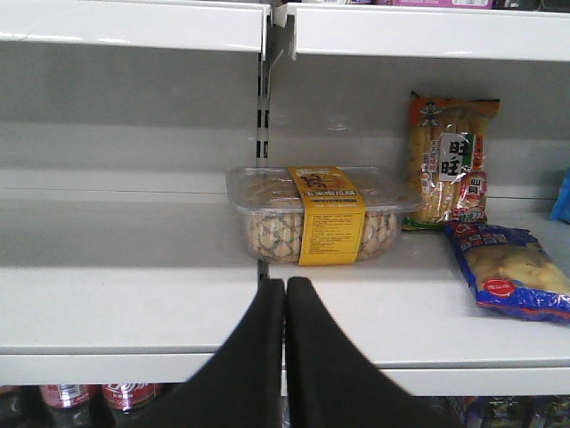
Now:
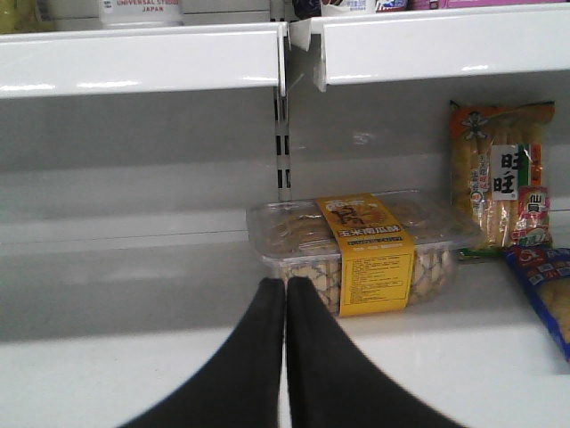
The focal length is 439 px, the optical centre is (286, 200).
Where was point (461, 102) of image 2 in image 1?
[421, 93]
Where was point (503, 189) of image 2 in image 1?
[449, 172]
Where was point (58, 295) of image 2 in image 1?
[51, 234]
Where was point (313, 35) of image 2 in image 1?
[288, 15]
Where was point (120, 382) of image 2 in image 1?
[108, 301]
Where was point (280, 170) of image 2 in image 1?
[259, 141]
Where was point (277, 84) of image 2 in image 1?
[259, 51]
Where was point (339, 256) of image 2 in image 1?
[303, 210]
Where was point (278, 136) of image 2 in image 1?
[259, 110]
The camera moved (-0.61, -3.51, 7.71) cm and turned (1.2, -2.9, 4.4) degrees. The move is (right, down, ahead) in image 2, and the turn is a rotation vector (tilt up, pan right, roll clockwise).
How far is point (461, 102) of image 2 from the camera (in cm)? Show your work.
Match in image 1: (421, 93)
Lens distortion: small
Corrected for the turn = (421, 93) rotated by (-1.2, 2.9, -4.4) degrees = (437, 90)
Shift in x = 437 − 461 = -24 px
Pixels from centre = 437 − 286 = 151 px
Depth = (focal length × move right − pixels from centre × move ahead) ÷ shift = (439 × (-0.61) − 151 × 7.71) ÷ (-24) = (-267.79 − 1164.21) ÷ (-24) = -1432 ÷ (-24) = 59.7 cm
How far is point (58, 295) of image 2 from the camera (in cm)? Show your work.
Match in image 1: (51, 234)
Lens distortion: small
Corrected for the turn = (51, 234) rotated by (-1.2, 2.9, -4.4) degrees = (82, 259)
Shift in y = 259 − 295 = -36 px
Pixels from centre = 259 − 200 = 59 px
Depth = (focal length × move down − pixels from centre × move ahead) ÷ shift = (439 × (-3.51) − 59 × 7.71) ÷ (-36) = (-1540.89 − 454.89) ÷ (-36) = -1995.78 ÷ (-36) = 55.4 cm
